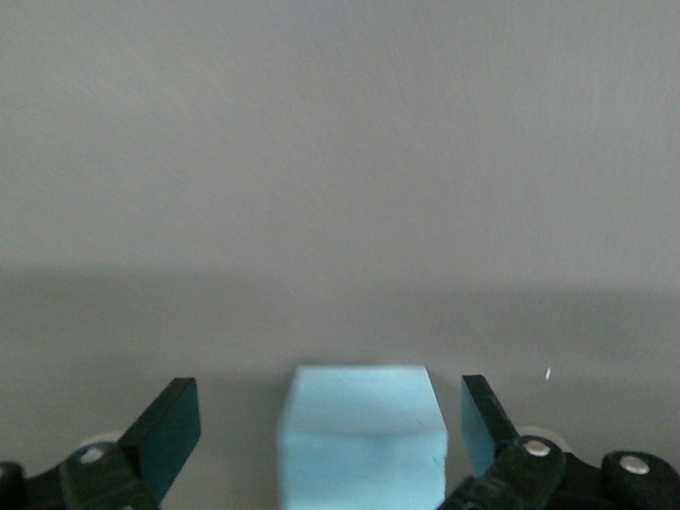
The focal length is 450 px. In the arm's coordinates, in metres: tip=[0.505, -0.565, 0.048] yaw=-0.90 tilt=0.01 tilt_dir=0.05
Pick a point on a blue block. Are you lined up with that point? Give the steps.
Blue block: pixel (363, 434)
Where the gripper would land: (338, 353)
Offset right in the image ≈ 0.011 m
Offset up in the image ≈ -0.012 m
Image right, in the arm's axes = (cos(yaw), sin(yaw)) = (cos(-0.90), sin(-0.90)) = (0.622, -0.783)
Image up, in the arm's axes = (-sin(yaw), cos(yaw)) = (0.783, 0.622)
Move = offset right * image right + offset up * image up = 0.011 * (0.622, -0.783) + (-0.012) * (0.783, 0.622) = (-0.003, -0.016) m
Target = tip + move = (0.505, -0.565) + (-0.003, -0.016) = (0.502, -0.581) m
Length of the move = sqrt((-0.003)^2 + (-0.016)^2) = 0.016 m
Lined up (within 0.02 m)? 0.016 < 0.02, so yes
